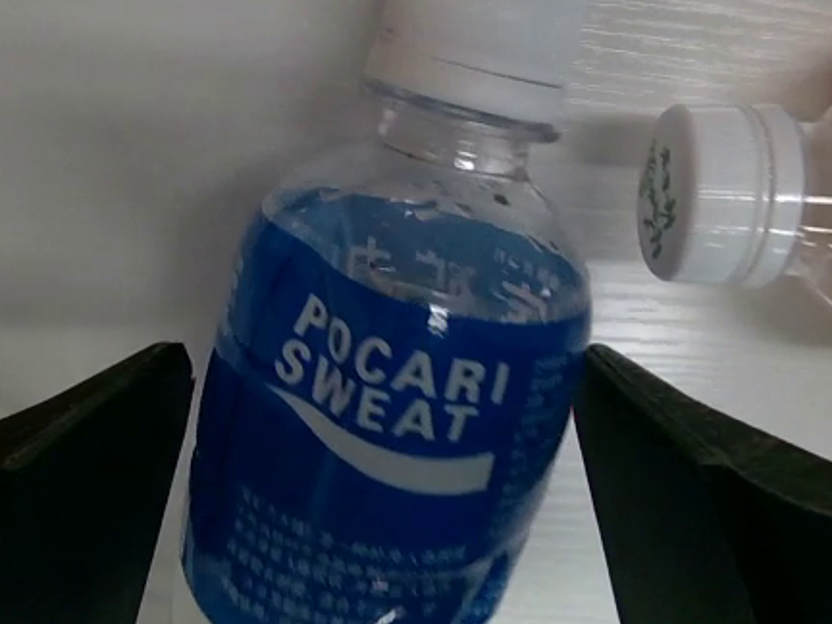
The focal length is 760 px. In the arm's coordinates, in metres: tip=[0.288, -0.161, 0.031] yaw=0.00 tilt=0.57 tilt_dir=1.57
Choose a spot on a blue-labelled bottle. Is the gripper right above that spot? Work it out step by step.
Blue-labelled bottle: pixel (401, 499)
Where the gripper would land: (376, 358)
Offset right in the image ~ 0.005 m
Offset up in the image ~ -0.002 m
Image right, in the arm's axes = (cos(yaw), sin(yaw)) = (cos(0.00), sin(0.00)) = (1.000, 0.000)
Image up, in the arm's axes = (-sin(yaw), cos(yaw)) = (0.000, 1.000)
Move = offset right * image right + offset up * image up = 0.005 * (1.000, 0.000) + (-0.002) * (0.000, 1.000) = (0.005, -0.002) m
New position = tip + move = (0.288, -0.161) + (0.005, -0.002) = (0.293, -0.163) m
Length of the move = sqrt(0.005**2 + (-0.002)**2) = 0.005 m
Lined up (within 0.02 m)? 0.005 < 0.02, so yes
